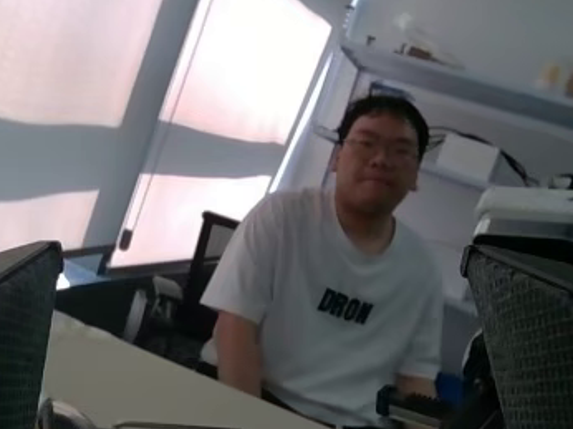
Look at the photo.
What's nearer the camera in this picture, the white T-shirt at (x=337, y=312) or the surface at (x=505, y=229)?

The surface at (x=505, y=229)

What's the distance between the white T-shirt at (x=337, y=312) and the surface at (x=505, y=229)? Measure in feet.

Approximately 3 feet

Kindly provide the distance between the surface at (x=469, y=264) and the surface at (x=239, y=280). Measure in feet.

Approximately 4 feet

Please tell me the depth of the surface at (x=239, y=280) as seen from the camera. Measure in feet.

Approximately 4 feet

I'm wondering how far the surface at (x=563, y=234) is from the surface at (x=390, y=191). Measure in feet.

Approximately 3 feet

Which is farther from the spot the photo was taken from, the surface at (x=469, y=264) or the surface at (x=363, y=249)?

The surface at (x=363, y=249)

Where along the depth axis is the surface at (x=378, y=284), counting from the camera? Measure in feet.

Approximately 4 feet

